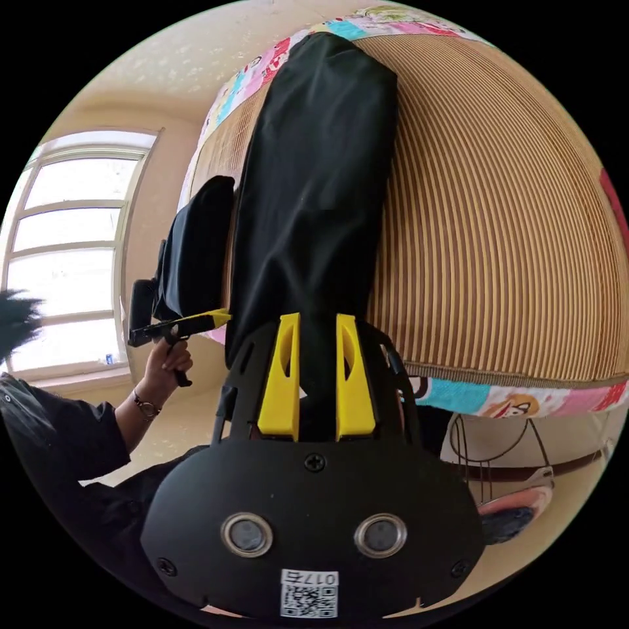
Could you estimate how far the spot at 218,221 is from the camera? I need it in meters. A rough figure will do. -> 0.35m
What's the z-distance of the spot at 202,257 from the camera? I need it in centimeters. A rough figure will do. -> 35cm
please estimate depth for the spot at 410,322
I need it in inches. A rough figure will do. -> 7in
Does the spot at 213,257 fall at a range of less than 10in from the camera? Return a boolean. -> False
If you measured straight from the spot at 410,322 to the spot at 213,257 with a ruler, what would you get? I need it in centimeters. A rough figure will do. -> 41cm
